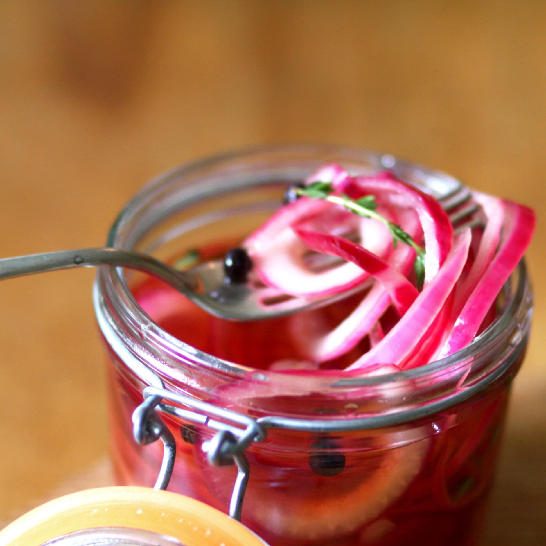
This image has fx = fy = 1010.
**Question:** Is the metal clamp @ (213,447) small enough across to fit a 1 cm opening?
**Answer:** nope

